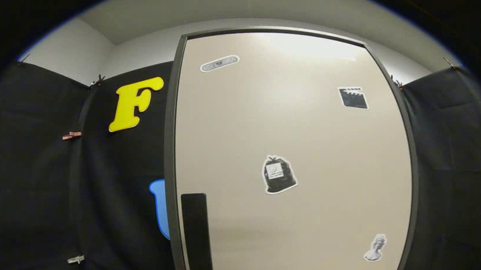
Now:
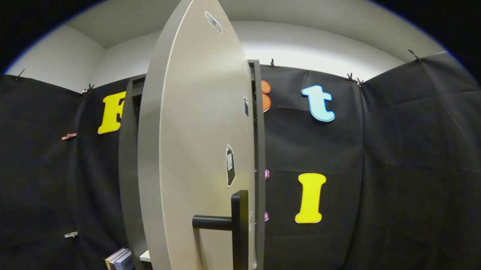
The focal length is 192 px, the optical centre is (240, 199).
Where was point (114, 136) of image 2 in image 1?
[130, 134]
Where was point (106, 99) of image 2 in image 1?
[120, 90]
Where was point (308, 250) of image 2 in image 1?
hidden
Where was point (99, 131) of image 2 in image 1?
[110, 128]
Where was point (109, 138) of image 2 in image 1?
[123, 137]
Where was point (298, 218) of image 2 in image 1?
hidden
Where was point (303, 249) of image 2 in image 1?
hidden
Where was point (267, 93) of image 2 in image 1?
hidden
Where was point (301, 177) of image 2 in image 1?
hidden
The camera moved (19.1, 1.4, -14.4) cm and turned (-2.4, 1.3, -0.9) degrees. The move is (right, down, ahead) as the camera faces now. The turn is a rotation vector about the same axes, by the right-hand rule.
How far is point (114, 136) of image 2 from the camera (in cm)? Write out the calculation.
Same point in image 1: (130, 134)
Lens distortion: too large to triangulate
Depth by eye ≈ 85.3 cm
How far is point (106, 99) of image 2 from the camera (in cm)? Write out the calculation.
Same point in image 1: (120, 90)
Lens distortion: too large to triangulate
Depth by eye ≈ 81.6 cm
